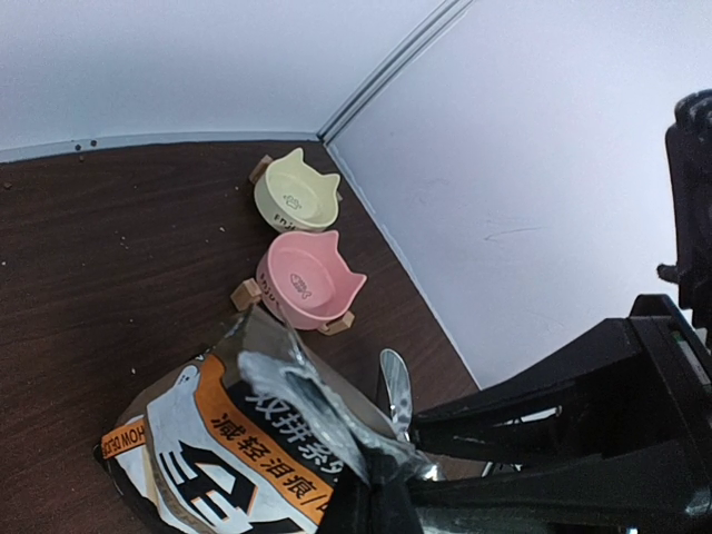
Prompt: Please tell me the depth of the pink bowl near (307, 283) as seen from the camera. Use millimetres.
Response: about 494mm

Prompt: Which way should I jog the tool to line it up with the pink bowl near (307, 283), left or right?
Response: left

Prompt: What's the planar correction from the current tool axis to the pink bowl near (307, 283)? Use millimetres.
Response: 82mm left, then 123mm down

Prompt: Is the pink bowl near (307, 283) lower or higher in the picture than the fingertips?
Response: higher

